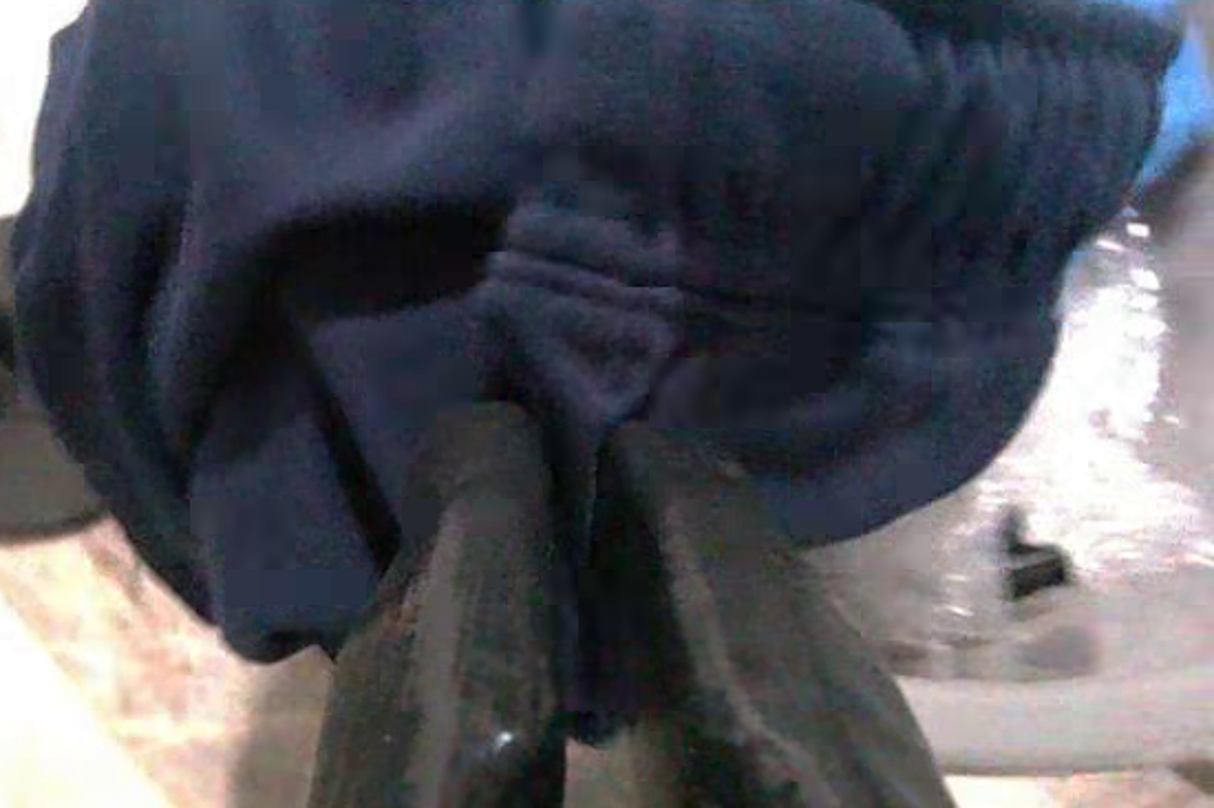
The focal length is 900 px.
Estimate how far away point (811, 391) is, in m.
0.102
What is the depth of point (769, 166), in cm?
8.7
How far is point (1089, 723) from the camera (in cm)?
14.5
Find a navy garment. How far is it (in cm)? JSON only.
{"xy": [736, 155], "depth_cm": 8.7}
